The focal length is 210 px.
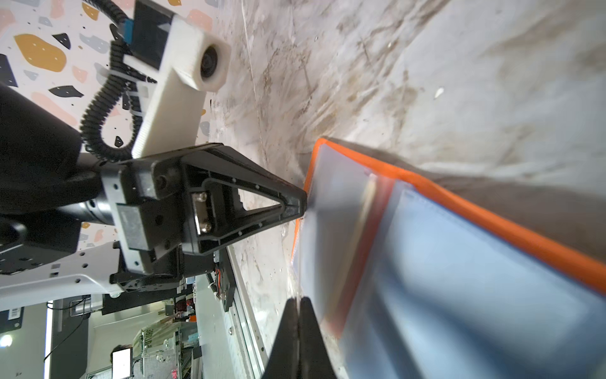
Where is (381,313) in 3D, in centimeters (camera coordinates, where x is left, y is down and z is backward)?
(-3.7, 5.3, -9.6)

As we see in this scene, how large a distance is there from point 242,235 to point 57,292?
0.31 metres

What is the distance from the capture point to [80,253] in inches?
11.62

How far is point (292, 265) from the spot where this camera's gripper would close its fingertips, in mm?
89

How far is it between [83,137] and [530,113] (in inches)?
8.42

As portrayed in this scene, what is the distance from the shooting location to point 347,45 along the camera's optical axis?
127mm

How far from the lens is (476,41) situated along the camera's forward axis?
0.07m

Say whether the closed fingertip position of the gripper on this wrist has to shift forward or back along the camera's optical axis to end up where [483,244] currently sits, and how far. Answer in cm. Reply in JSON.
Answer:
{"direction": "back", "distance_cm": 2.8}

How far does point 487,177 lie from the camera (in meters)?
0.07

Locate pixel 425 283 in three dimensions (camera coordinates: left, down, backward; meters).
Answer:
(-0.047, 0.033, -0.079)

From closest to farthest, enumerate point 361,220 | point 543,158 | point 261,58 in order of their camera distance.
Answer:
point 543,158, point 361,220, point 261,58

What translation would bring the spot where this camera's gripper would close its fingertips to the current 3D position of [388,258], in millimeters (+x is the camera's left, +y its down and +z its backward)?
(-40, -22, 1)

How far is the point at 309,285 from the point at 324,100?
0.12 m

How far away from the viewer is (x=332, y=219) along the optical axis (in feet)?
0.42

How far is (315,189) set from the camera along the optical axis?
0.15 m

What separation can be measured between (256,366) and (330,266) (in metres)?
0.22

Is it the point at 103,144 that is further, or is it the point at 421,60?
the point at 103,144

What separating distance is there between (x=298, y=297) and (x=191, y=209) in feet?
0.35

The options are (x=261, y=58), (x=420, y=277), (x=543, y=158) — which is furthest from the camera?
(x=261, y=58)

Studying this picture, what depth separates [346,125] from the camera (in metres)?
0.13

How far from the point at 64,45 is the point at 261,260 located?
564 millimetres

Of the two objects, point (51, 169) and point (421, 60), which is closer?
point (421, 60)

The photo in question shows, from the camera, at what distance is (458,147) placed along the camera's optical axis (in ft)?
0.26

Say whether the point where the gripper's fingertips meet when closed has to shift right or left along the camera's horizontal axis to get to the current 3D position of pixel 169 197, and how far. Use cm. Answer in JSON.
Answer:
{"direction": "left", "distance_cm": 7.9}

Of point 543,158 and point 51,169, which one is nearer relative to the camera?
point 543,158

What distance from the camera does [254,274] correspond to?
0.861 feet

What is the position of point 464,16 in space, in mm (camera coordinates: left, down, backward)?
(-60, -58, -77)
